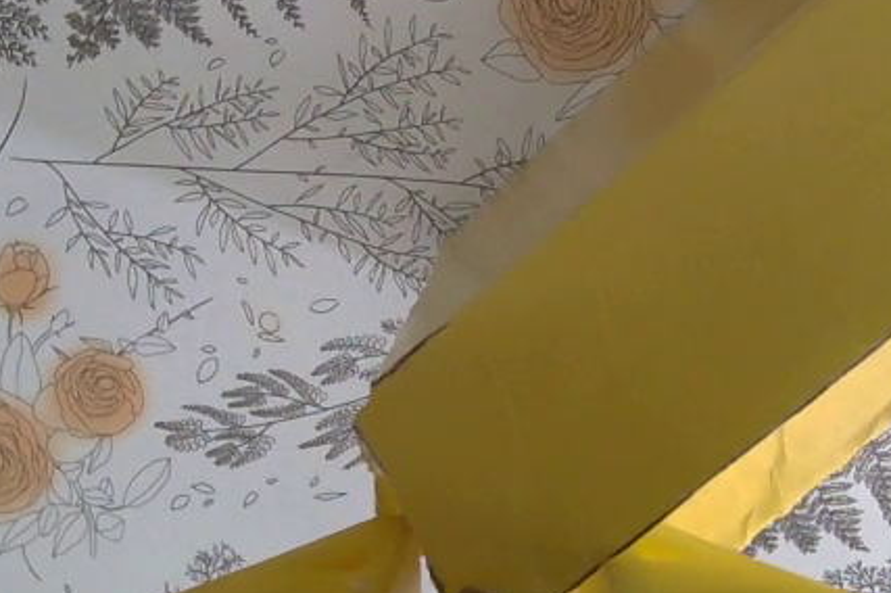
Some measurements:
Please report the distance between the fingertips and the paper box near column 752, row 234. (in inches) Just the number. 1.8
